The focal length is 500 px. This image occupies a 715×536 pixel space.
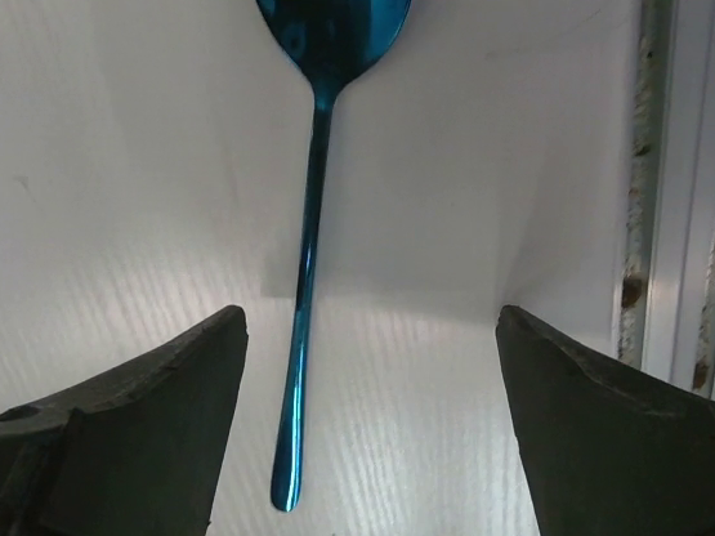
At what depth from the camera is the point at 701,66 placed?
0.391 feet

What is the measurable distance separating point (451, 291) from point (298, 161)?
0.058 metres

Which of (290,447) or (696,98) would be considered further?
(290,447)

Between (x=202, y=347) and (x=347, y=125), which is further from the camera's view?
(x=347, y=125)

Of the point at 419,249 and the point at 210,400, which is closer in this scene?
the point at 210,400

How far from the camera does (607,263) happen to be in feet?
0.454

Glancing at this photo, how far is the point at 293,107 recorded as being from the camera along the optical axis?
0.135 meters

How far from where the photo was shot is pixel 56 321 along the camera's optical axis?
0.179 meters

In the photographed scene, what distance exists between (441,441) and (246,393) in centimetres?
6.9

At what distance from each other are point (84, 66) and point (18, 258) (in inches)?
2.79

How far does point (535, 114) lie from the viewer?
12.5cm

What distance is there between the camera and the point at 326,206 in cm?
14.5

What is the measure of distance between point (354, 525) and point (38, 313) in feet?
0.458

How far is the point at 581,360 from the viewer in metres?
0.099

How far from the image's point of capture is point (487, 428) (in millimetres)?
168

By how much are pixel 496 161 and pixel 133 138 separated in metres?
0.103

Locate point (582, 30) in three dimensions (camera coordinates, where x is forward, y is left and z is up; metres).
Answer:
(0.116, -0.054, 0.057)

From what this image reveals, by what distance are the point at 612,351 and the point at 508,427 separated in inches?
1.67

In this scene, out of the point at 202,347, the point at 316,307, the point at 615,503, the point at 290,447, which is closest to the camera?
the point at 615,503

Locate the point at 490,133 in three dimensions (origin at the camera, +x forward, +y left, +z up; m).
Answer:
(0.129, -0.035, 0.035)

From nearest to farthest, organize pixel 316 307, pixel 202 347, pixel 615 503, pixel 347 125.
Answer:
pixel 615 503, pixel 202 347, pixel 347 125, pixel 316 307

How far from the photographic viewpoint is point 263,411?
7.09 inches

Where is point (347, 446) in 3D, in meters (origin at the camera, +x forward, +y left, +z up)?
(0.180, 0.004, -0.064)
